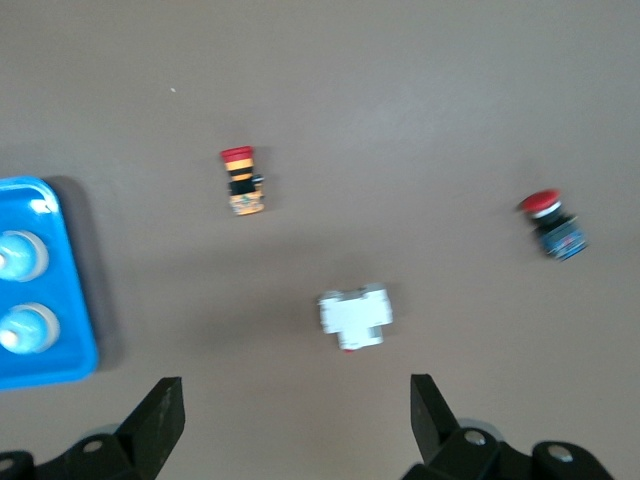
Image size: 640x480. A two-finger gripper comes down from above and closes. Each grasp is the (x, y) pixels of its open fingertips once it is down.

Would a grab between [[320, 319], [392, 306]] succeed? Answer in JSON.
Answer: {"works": true}

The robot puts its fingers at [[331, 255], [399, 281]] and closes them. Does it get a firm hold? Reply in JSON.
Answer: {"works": false, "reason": "slips"}

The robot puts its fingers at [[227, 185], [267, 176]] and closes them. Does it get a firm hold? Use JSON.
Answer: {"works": true}

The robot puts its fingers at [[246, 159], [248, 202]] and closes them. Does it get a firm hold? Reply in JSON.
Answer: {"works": false, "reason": "too_narrow"}

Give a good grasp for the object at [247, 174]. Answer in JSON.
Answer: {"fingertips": [[224, 185], [270, 175]]}

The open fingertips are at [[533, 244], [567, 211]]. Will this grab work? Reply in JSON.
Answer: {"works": true}

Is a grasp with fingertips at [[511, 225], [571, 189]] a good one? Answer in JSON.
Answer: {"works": true}

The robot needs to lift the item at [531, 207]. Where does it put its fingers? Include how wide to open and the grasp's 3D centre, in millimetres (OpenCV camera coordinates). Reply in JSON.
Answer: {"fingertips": [[527, 235], [572, 211]], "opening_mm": 57, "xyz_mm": [270, -21, 456]}

